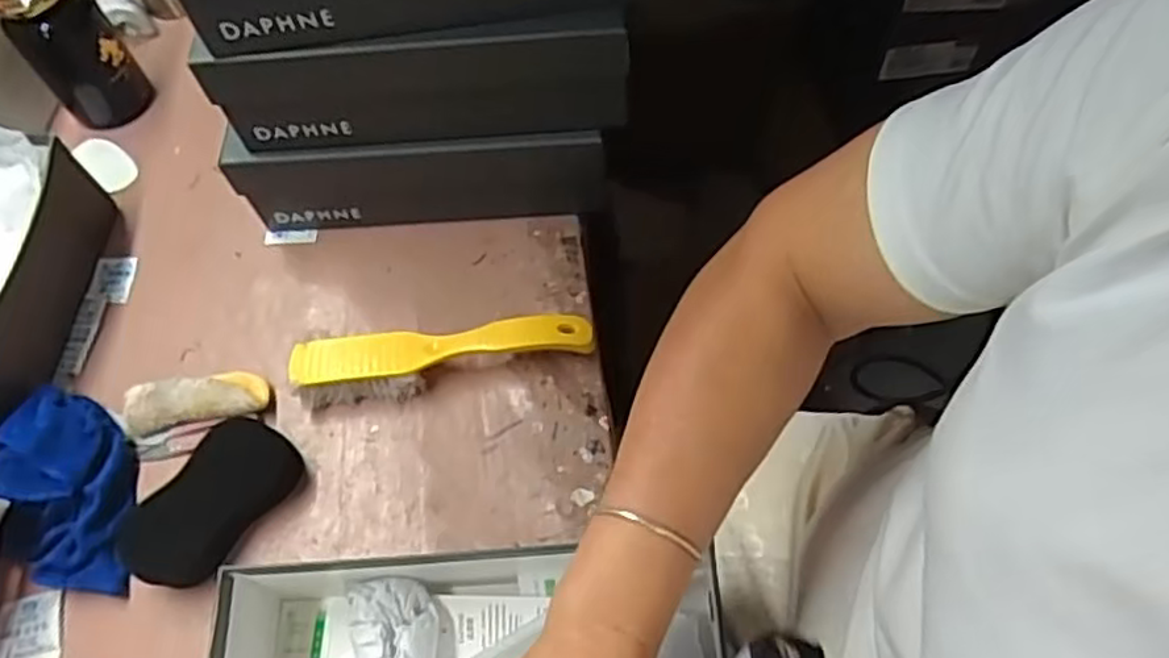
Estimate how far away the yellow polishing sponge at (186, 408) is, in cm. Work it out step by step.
Edge pixels: (121, 416), (269, 382)
Physical span across the view ≈ 11.7 cm
Span in pixels = √((269 − 121)² + (416 − 382)²) = 152 px
Focal length ≈ 850 px
Distance from the camera = focal length × physical span ÷ span in pixels = 850 × 11.7 ÷ 152 = 65.4 cm
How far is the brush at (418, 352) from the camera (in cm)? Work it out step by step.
Edge pixels: (287, 377), (594, 341)
Physical span across the view ≈ 23.6 cm
Span in pixels = √((594 − 287)² + (377 − 341)²) = 309 px
Distance from the camera = focal length × physical span ÷ span in pixels = 850 × 23.6 ÷ 309 = 64.9 cm
